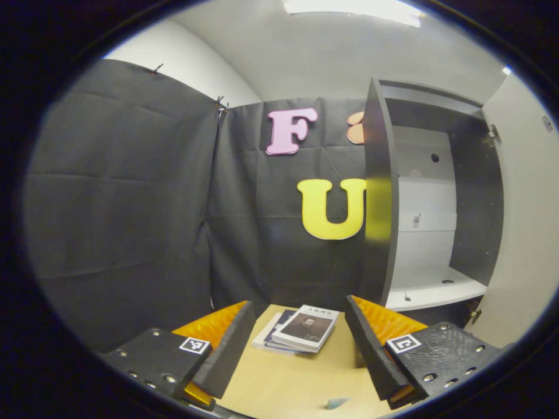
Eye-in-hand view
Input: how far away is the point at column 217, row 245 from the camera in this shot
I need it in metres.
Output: Roughly 1.055 m.
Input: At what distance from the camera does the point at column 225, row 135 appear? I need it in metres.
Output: Approximately 1.129 m.
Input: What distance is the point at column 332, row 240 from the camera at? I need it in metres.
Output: That's 0.914 m.
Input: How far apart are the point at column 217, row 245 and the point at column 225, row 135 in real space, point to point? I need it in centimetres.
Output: Best guess: 80.6 cm.
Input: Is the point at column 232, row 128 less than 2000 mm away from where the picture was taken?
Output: yep
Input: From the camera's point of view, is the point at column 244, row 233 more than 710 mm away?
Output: yep
